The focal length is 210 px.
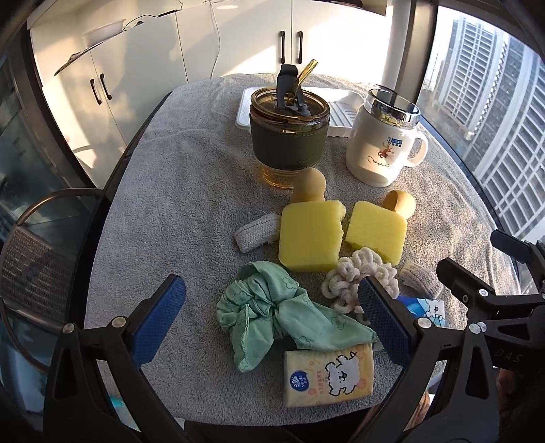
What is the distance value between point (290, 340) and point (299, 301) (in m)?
0.048

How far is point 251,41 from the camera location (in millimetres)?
519

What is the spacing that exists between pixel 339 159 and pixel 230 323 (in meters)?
0.268

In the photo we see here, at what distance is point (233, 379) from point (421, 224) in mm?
287

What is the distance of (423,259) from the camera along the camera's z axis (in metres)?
0.205

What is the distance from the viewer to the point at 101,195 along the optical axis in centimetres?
27.9

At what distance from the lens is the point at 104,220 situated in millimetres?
249

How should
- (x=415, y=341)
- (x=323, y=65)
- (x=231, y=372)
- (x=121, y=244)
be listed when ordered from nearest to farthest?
(x=415, y=341), (x=231, y=372), (x=121, y=244), (x=323, y=65)

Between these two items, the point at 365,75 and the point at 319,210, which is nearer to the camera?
the point at 319,210

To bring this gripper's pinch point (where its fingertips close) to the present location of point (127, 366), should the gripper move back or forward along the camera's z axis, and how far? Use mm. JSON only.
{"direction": "back", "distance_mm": 89}

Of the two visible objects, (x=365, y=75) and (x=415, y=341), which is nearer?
(x=415, y=341)

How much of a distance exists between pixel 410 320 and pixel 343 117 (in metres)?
0.414

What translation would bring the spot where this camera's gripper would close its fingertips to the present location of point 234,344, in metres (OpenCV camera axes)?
(-0.027, 0.058, 0.002)

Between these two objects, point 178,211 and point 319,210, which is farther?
point 178,211

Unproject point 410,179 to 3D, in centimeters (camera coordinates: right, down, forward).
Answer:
(22.3, -6.0, 27.9)

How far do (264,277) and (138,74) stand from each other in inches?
33.21

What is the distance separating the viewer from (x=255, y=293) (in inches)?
6.21

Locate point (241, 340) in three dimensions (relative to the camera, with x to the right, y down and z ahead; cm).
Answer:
(-2.1, 8.8, 13.1)

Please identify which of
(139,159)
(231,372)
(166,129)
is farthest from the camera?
(166,129)

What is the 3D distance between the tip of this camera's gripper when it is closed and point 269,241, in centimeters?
8.3

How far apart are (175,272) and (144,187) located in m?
0.157

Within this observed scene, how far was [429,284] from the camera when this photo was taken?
0.166 m

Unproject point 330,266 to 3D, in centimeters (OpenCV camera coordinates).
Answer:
(5.3, 4.3, 17.6)

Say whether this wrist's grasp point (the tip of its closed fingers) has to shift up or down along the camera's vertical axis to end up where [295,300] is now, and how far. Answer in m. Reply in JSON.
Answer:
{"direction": "down", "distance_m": 0.028}

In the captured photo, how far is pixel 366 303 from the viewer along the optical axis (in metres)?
0.098

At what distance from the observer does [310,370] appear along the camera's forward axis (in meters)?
0.129

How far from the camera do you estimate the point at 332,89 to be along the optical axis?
41.1cm
